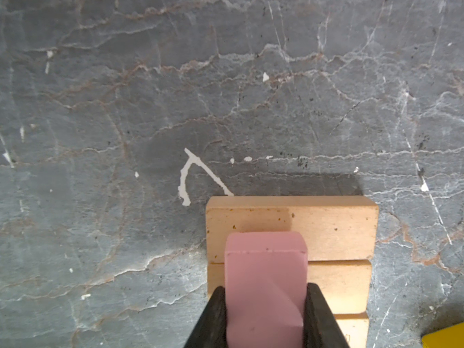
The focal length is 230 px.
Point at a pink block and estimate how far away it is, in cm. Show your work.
Position in the image: (266, 264)
Opposite edges: (227, 309), (303, 309)
Apparent size = 303 - 227 = 76 px
True size ~ 2.7 cm
Depth = focal length * true size / apparent size = 230 * 2.7 / 76 = 8.2 cm
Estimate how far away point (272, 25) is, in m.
0.097
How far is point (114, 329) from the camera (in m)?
0.119
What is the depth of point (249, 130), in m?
0.104
